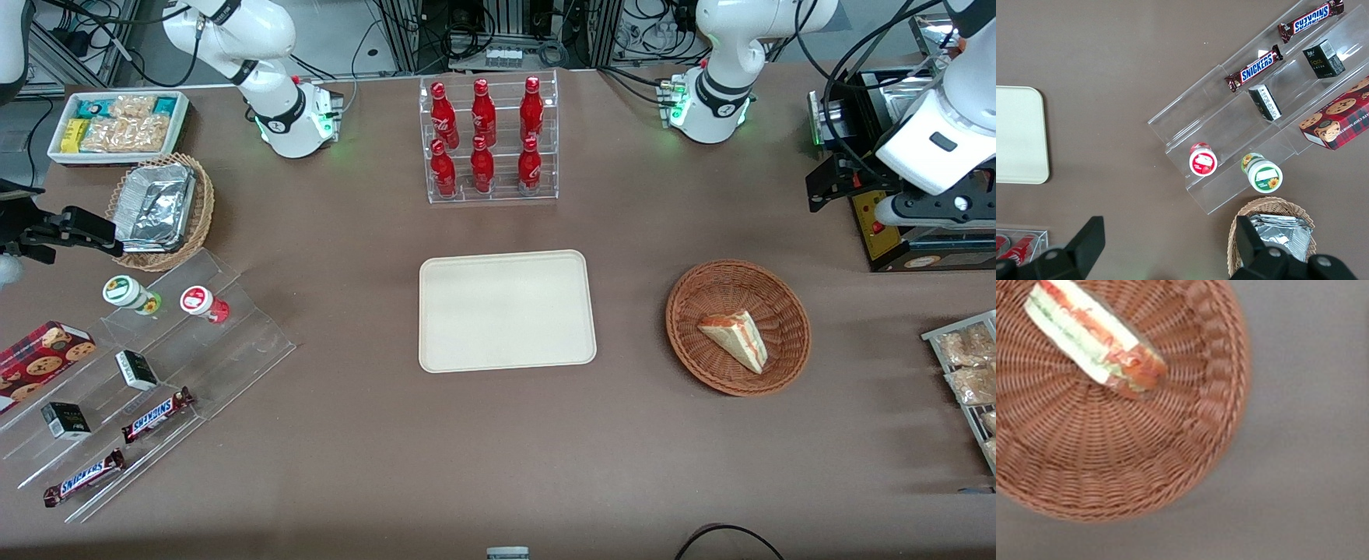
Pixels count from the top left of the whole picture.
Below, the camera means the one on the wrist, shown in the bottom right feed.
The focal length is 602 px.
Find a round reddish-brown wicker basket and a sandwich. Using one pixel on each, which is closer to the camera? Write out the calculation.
Round reddish-brown wicker basket: at (1001, 420), depth ≈ 61.4 cm
Sandwich: at (1095, 331), depth ≈ 49.4 cm
Compare the depths: 49.4 < 61.4
Closer: sandwich
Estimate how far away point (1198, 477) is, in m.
0.57
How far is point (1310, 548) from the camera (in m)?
0.64
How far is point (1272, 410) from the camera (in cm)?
61.4
